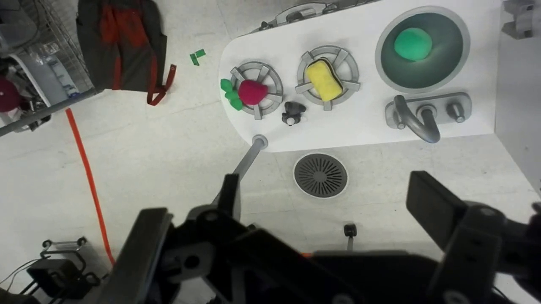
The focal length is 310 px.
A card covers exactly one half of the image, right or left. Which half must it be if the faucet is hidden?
right

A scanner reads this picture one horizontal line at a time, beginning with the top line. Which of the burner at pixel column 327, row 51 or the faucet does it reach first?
the burner

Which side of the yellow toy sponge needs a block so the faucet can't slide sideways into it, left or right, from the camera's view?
right

